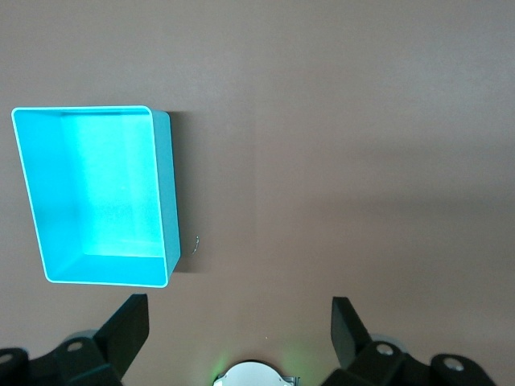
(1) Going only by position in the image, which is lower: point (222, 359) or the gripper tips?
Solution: point (222, 359)
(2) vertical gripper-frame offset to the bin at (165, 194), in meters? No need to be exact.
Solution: 0.03 m up
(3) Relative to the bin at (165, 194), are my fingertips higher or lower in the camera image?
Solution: lower
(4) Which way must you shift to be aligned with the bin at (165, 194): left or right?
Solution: left
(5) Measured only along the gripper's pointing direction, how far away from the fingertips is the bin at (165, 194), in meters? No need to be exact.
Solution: 0.40 m
